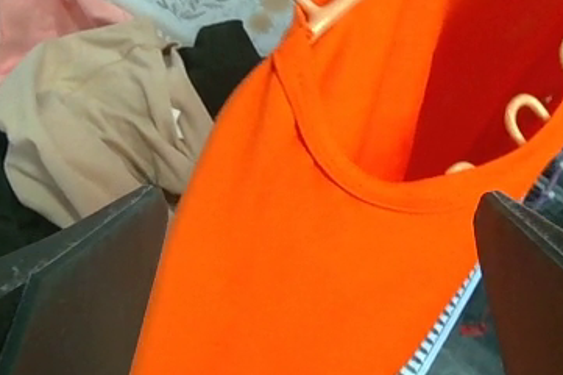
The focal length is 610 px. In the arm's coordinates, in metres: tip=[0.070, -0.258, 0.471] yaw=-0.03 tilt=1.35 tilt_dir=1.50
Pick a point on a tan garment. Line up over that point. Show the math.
Tan garment: pixel (122, 147)
Where the gripper would land: (278, 273)
Error right in the image ≈ -0.109 m
Error up in the image ≈ 0.162 m
Image right, in the arm's axes = (cos(yaw), sin(yaw)) = (cos(-0.03), sin(-0.03)) = (1.000, -0.030)
Image up, in the arm's axes = (-sin(yaw), cos(yaw)) = (0.030, 1.000)
Move = error right · image right + error up · image up = -0.109 · (1.000, -0.030) + 0.162 · (0.030, 1.000) = (-0.104, 0.165) m
New position = tip + move = (0.070, -0.258) + (-0.104, 0.165) = (-0.034, -0.093) m
Distance to move = √((-0.104)² + 0.165²) = 0.195 m
Lined up to begin with (within 0.02 m)? 0.195 ≥ 0.02, so no
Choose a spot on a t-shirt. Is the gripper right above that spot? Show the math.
T-shirt: pixel (318, 247)
Where the gripper would land: (278, 273)
Error right in the image ≈ 0.016 m
Error up in the image ≈ 0.010 m
Image right, in the arm's axes = (cos(yaw), sin(yaw)) = (cos(-0.03), sin(-0.03)) = (1.000, -0.030)
Image up, in the arm's axes = (-sin(yaw), cos(yaw)) = (0.030, 1.000)
Move = error right · image right + error up · image up = 0.016 · (1.000, -0.030) + 0.010 · (0.030, 1.000) = (0.016, 0.010) m
New position = tip + move = (0.070, -0.258) + (0.016, 0.010) = (0.086, -0.248) m
Distance to move = √(0.016² + 0.010²) = 0.019 m
Lined up (within 0.02 m)? 0.019 < 0.02, so yes
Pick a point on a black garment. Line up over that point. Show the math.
Black garment: pixel (222, 57)
Where the gripper would land: (278, 273)
Error right in the image ≈ -0.032 m
Error up in the image ≈ 0.248 m
Image right, in the arm's axes = (cos(yaw), sin(yaw)) = (cos(-0.03), sin(-0.03)) = (1.000, -0.030)
Image up, in the arm's axes = (-sin(yaw), cos(yaw)) = (0.030, 1.000)
Move = error right · image right + error up · image up = -0.032 · (1.000, -0.030) + 0.248 · (0.030, 1.000) = (-0.025, 0.249) m
New position = tip + move = (0.070, -0.258) + (-0.025, 0.249) = (0.045, -0.009) m
Distance to move = √((-0.025)² + 0.249²) = 0.250 m
Lined up to begin with (within 0.02 m)? 0.250 ≥ 0.02, so no
